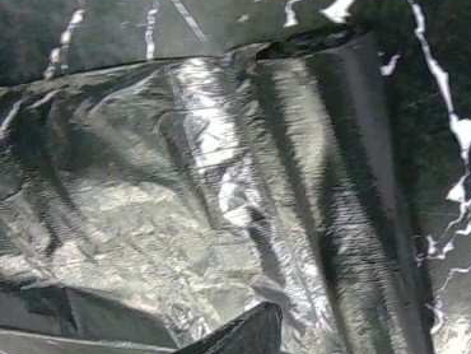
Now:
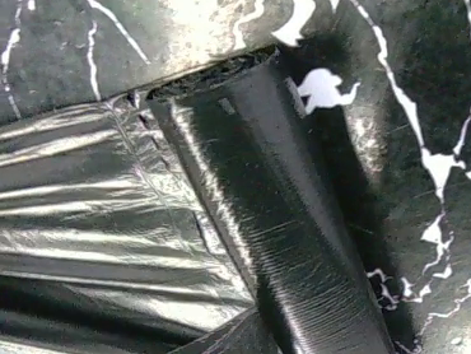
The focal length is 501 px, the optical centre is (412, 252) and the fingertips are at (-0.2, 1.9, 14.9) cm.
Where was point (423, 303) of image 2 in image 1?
[445, 260]
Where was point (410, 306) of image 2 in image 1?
[434, 263]
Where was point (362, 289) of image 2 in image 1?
[406, 251]
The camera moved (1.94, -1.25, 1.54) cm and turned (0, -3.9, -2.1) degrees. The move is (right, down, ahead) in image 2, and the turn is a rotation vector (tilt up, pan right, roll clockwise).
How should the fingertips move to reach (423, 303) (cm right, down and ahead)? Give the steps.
Same point in image 1: (445, 260)
Lens distortion: small
Corrected for the turn = (445, 260) rotated by (0, 3.9, 2.1) degrees = (479, 262)
Parallax in x = 479 − 423 = 56 px
Pixels from centre = 479 − 412 = 67 px
Depth = (focal length × move right − pixels from centre × move ahead) ÷ parallax = (501 × 1.94 − 67 × 1.54) ÷ 56 = (971.94 − 103.18) ÷ 56 = 868.76 ÷ 56 = 15.5 cm
Right of the camera = (x − centre x) × depth ÷ focal length = (423 − 412) × 15.5 ÷ 501 = 0.3 cm
Down from the camera = (y − centre y) × depth ÷ focal length = (303 − 252) × 15.5 ÷ 501 = 1.6 cm
Offset = (right, down, depth) − fingertips = (0.3, 1.6, 15.5) − (-0.2, 1.9, 14.9) = (0.5, -0.3, 0.6) cm
Between the fingers? maybe
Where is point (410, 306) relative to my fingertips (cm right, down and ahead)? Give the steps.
Same point in image 1: (434, 263)
Lens distortion: small
Corrected for the turn = (434, 263) rotated by (0, 3.9, 2.1) degrees = (468, 264)
Parallax in x = 468 − 410 = 58 px
Pixels from centre = 468 − 412 = 56 px
Depth = (focal length × move right − pixels from centre × move ahead) ÷ parallax = (501 × 1.94 − 56 × 1.54) ÷ 58 = (971.94 − 86.24) ÷ 58 = 885.7 ÷ 58 = 15.3 cm
Right of the camera = (x − centre x) × depth ÷ focal length = (410 − 412) × 15.3 ÷ 501 = -0.1 cm
Down from the camera = (y − centre y) × depth ÷ focal length = (306 − 252) × 15.3 ÷ 501 = 1.6 cm
Offset = (right, down, depth) − fingertips = (-0.1, 1.6, 15.3) − (-0.2, 1.9, 14.9) = (0.1, -0.3, 0.4) cm
Between the fingers? yes
